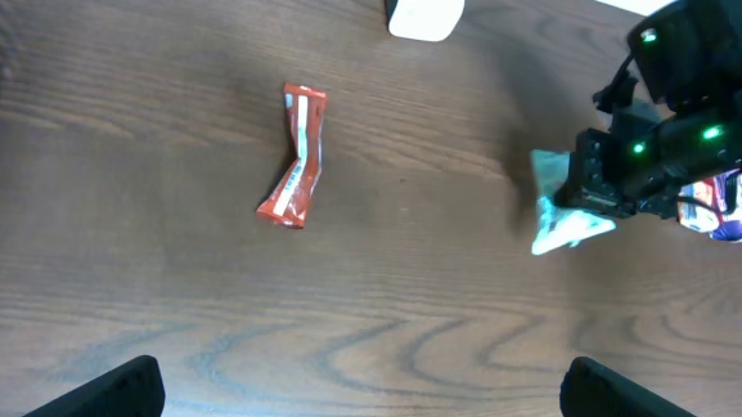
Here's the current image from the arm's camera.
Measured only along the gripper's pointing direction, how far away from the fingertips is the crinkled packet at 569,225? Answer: 13.1 inches
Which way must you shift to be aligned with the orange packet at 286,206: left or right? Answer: left
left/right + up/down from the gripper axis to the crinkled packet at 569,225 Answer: right: 8.7 inches / down: 4.7 inches
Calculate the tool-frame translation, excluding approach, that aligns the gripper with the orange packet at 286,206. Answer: left: 3.1 inches / down: 3.7 inches
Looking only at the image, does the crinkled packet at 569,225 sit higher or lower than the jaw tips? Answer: higher
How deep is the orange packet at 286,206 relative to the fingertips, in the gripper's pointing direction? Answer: 12.9 inches
